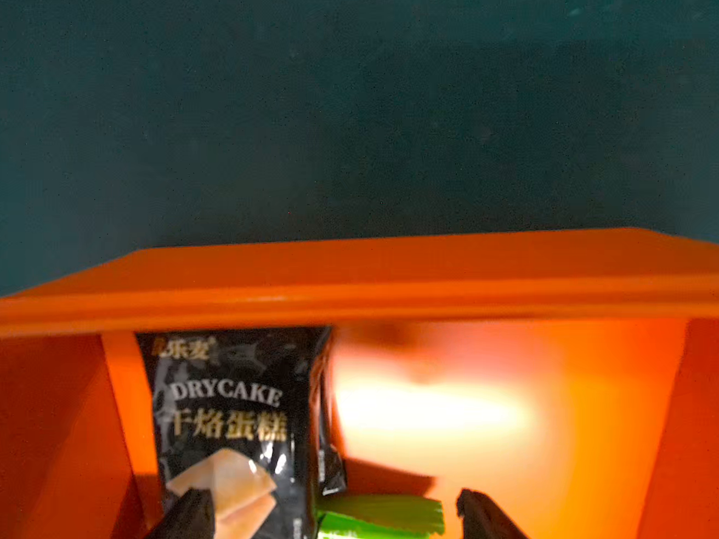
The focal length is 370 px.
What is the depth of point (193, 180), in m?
0.107
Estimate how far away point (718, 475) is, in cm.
9.5
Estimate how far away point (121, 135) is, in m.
0.104
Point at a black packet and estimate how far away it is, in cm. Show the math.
Position in the image: (237, 383)
Endpoints: (156, 444), (318, 440)
Span in the image = sqrt((318 - 156)**2 + (444 - 440)**2) = 162 px
Real span ~ 4.2 cm
Distance from the camera = focal length * real span / span in the image = 370 * 4.2 / 162 = 9.6 cm
